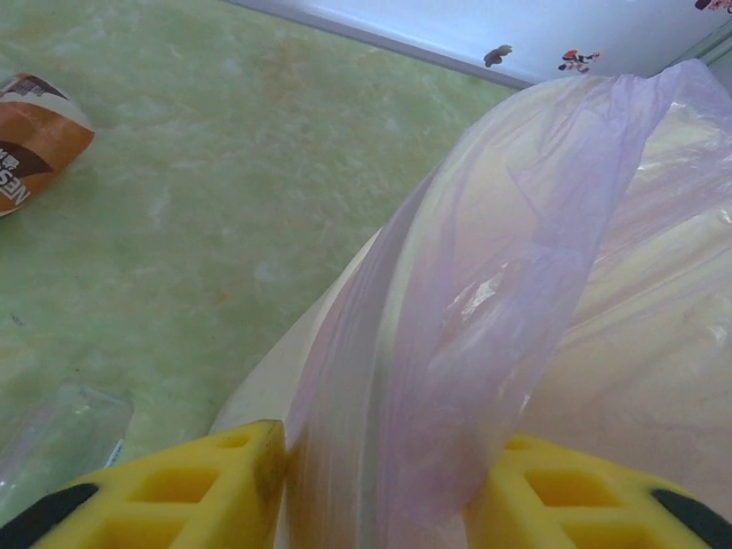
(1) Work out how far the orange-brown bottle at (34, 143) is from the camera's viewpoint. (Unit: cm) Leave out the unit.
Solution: 28.6
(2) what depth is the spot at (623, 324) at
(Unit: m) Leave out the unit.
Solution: 0.201
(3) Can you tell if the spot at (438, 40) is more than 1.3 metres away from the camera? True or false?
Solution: false
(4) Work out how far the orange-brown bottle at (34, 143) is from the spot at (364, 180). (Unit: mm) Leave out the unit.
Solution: 284
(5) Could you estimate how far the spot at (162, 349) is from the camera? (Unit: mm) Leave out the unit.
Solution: 330
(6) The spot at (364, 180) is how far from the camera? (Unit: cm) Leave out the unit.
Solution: 47.5
